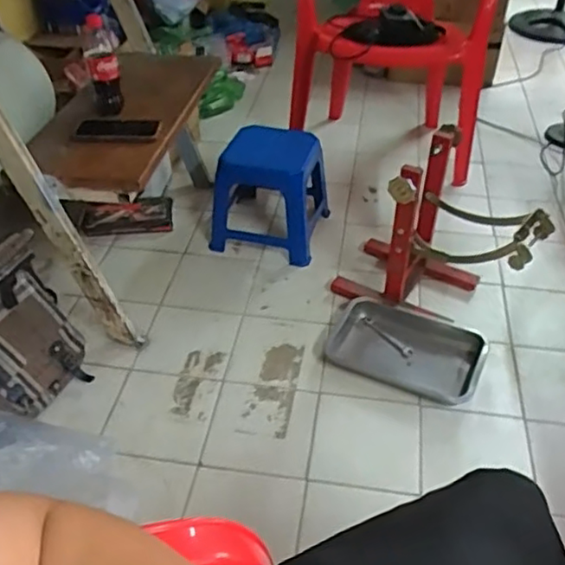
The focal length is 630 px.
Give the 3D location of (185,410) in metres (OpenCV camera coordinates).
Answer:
(-0.187, 0.247, 1.214)

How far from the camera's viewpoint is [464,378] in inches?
49.30

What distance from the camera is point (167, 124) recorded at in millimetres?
1233

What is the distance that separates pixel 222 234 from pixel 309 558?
1113 millimetres

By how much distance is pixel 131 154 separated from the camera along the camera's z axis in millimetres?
1144

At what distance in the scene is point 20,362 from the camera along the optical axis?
1.134m

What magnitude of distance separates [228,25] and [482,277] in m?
1.321

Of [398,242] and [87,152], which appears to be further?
[398,242]

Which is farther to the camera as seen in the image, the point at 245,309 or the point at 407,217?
the point at 245,309

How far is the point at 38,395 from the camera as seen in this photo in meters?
1.146

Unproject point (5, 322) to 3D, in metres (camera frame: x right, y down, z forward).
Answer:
(-0.504, 0.072, 1.143)

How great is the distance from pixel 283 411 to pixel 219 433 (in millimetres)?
129

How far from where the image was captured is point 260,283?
1.468 metres

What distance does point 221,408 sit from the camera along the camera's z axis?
1219 mm

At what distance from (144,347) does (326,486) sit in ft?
1.560

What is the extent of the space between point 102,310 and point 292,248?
1.576 feet

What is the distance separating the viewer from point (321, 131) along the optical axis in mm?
1937

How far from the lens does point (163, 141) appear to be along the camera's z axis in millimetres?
1165

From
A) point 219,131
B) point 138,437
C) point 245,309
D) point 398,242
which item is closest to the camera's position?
point 138,437

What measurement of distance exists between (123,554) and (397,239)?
1015 mm

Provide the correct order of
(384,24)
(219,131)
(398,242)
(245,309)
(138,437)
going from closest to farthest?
(138,437), (398,242), (245,309), (384,24), (219,131)

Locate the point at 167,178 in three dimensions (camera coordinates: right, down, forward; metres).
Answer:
(-0.327, -0.295, 1.773)

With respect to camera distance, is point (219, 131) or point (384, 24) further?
point (219, 131)
